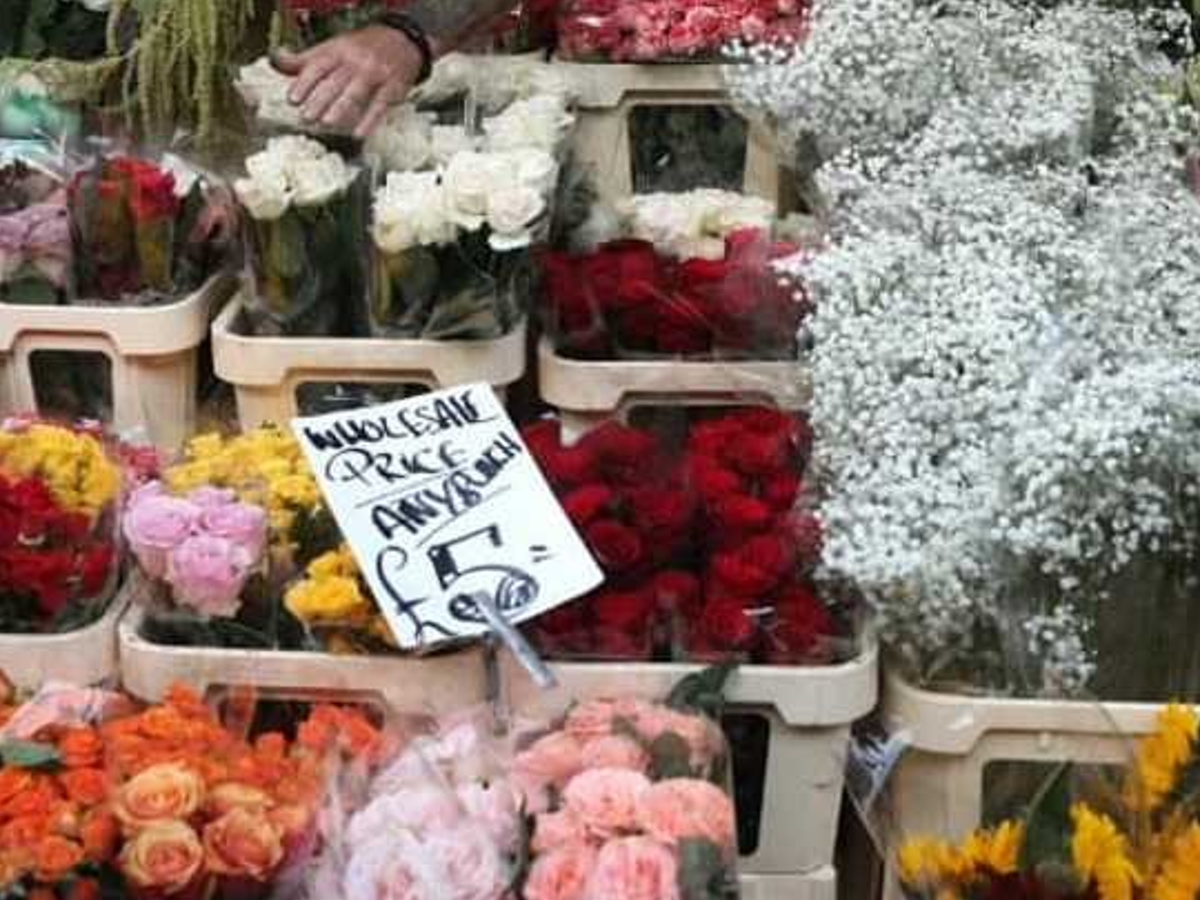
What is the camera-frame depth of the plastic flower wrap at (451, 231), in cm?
201.4
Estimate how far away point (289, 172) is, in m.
2.025
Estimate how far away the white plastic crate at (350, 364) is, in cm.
203.3
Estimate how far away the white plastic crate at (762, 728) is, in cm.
165.6
